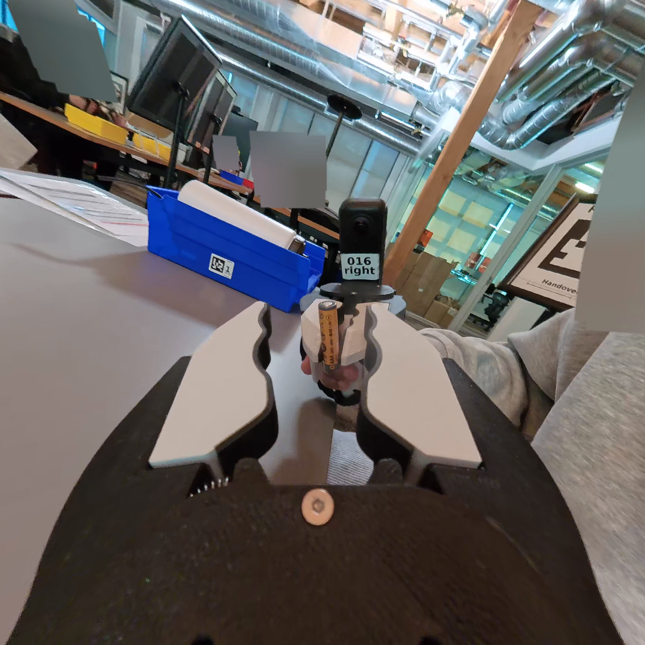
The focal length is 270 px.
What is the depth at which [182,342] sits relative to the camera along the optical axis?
0.941ft

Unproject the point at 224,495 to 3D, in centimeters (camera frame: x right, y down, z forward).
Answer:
(-1.9, 3.3, 5.2)

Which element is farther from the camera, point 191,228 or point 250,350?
point 191,228

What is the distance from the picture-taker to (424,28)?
3.253 metres

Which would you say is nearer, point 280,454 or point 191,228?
point 280,454

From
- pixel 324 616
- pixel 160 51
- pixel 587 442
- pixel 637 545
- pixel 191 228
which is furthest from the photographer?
pixel 160 51

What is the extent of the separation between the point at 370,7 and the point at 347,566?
5678 mm

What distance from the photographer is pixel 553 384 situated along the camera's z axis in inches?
11.91

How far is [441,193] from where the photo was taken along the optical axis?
2603mm

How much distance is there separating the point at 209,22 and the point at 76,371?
6692 mm

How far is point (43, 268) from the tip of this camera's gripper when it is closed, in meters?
0.350

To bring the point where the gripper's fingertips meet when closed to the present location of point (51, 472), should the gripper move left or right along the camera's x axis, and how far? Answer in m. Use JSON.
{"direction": "left", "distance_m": 0.145}

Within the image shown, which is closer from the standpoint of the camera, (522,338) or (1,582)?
(1,582)

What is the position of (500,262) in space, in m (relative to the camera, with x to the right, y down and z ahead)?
(2.429, -0.823, 3.695)

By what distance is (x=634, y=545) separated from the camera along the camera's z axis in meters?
0.155

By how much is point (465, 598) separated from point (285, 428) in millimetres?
214

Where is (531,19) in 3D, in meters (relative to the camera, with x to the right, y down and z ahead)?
(1.637, -2.368, 2.118)

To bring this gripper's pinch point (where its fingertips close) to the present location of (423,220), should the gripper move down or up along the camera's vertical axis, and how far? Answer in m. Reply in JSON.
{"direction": "up", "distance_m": 0.997}

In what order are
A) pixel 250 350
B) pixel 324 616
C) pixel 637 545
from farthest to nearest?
pixel 637 545
pixel 250 350
pixel 324 616

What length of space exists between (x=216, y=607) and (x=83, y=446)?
182 mm

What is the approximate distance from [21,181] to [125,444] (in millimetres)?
736

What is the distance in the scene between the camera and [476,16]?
208.9 cm

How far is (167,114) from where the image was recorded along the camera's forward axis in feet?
3.298

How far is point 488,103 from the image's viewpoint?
2326 mm

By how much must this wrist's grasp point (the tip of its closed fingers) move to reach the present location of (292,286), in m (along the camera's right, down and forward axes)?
(-0.048, -0.051, 0.302)

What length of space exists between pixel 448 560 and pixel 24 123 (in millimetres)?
3031

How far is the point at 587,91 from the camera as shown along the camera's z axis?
7.693 ft
